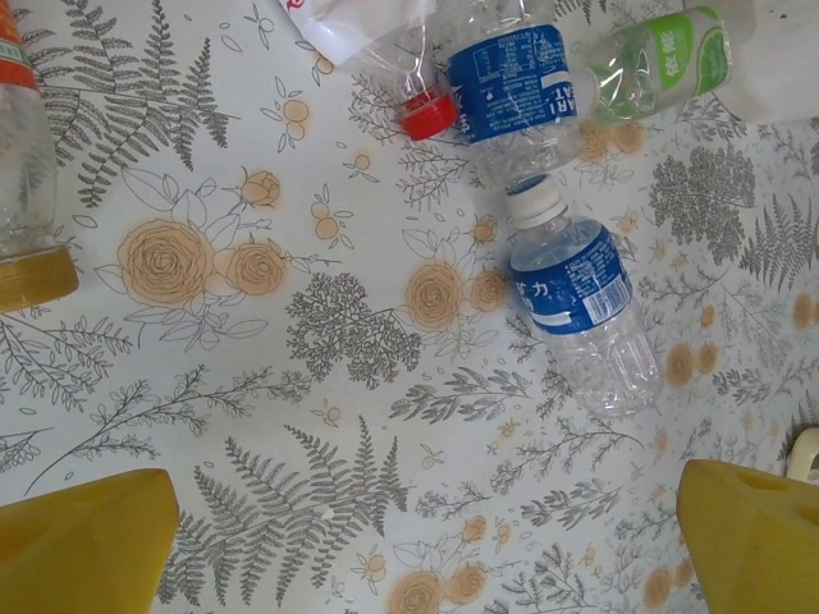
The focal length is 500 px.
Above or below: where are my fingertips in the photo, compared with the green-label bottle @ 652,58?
In the photo, the fingertips are below the green-label bottle @ 652,58.

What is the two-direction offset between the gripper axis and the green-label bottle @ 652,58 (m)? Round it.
The gripper should go 0.14 m right and 0.08 m up.

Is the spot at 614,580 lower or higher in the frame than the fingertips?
In the frame, the spot at 614,580 appears lower than the fingertips.

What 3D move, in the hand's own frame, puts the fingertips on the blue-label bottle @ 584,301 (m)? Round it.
The fingertips will meet the blue-label bottle @ 584,301 after a gripper-frame move of 0.09 m right, 0.05 m down and 0.19 m forward.

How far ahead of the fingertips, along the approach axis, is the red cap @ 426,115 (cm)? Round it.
The red cap @ 426,115: 21 cm.

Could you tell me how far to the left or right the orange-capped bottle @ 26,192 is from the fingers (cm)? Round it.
Roughly 14 cm left.

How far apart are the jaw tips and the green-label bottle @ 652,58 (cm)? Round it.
31 cm.

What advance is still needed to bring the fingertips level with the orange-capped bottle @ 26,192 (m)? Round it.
0.11 m along the approach axis.

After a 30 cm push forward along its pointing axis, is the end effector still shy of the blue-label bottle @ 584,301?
No.

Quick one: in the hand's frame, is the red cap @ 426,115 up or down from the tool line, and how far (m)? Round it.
In the tool frame, the vertical correction needed to align with the red cap @ 426,115 is 0.05 m up.

